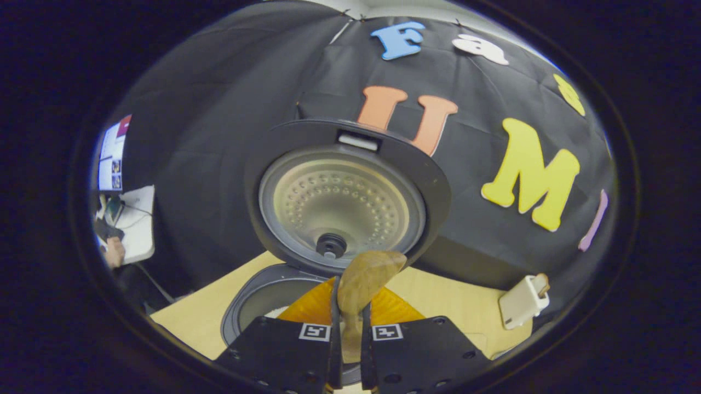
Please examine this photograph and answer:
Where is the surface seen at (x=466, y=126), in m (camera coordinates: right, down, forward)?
(0.379, -0.312, 0.410)

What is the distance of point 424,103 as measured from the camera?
457 mm

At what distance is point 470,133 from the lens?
0.41m

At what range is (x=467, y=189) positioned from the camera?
1.522 ft

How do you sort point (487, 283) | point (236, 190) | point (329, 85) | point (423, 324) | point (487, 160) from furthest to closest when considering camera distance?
point (236, 190) → point (329, 85) → point (487, 283) → point (487, 160) → point (423, 324)

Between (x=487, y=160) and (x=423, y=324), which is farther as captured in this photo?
(x=487, y=160)

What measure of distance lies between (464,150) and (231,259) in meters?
1.20

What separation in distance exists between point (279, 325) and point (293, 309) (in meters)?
0.02

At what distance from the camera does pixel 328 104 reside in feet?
2.01

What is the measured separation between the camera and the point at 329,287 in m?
0.12

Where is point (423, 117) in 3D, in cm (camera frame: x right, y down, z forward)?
(25.6, -35.8, 47.7)

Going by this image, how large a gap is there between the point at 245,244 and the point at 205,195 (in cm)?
37.8

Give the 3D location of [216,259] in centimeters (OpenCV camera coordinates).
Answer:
(-70.5, 28.5, 75.5)

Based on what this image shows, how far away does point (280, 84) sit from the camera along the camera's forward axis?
0.54 meters

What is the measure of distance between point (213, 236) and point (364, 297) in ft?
2.99

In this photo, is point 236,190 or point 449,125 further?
point 236,190

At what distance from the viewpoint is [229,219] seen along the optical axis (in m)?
0.73

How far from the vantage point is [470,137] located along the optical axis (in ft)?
1.36

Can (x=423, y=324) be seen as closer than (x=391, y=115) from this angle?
Yes

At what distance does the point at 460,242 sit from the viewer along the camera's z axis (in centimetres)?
50.7

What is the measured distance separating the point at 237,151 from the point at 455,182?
825 mm

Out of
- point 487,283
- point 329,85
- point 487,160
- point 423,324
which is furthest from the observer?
point 329,85

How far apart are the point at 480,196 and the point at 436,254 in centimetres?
27.5
